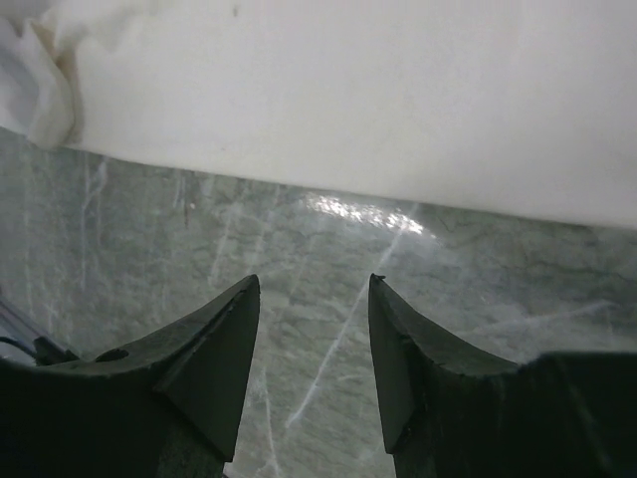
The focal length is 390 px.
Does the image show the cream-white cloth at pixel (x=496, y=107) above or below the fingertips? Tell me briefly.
In the image, the cream-white cloth at pixel (x=496, y=107) is above the fingertips.

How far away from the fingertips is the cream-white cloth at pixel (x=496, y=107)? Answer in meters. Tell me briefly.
Estimated at 0.098 meters.

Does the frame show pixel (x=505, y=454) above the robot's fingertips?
No.

